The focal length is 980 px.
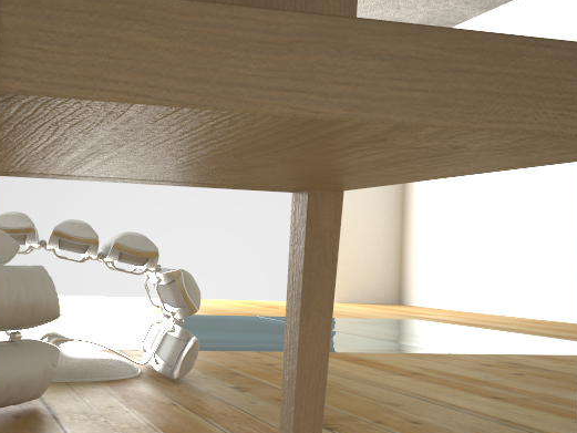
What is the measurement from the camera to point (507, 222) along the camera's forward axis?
7777 millimetres

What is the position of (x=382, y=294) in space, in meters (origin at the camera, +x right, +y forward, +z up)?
(0.88, 9.35, -0.73)

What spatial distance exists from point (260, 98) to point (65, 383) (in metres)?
2.11

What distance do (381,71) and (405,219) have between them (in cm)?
896

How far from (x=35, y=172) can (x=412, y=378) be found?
228 centimetres

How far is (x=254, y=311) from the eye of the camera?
6.76m

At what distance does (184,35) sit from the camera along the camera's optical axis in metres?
0.45

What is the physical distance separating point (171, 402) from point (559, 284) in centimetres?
538

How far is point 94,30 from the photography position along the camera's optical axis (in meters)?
0.43

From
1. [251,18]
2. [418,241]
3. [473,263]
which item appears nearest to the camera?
[251,18]

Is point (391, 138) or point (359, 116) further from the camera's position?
point (391, 138)

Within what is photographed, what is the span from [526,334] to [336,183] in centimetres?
472

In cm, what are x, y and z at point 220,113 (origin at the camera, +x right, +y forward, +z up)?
(-3, 46, 5)

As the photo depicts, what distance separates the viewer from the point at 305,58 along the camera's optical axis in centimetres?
47

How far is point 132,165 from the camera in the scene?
72 cm

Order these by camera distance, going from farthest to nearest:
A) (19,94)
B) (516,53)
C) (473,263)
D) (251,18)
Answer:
1. (473,263)
2. (516,53)
3. (251,18)
4. (19,94)

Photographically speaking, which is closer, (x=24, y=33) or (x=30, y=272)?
(x=24, y=33)

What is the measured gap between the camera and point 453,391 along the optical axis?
8.73 ft

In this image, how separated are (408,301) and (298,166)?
8666 millimetres

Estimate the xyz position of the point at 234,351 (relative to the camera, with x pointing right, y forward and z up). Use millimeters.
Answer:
(-199, 3575, -495)

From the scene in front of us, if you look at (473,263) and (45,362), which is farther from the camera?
(473,263)

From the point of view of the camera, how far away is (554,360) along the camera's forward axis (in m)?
3.80

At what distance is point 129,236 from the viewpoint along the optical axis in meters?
2.54
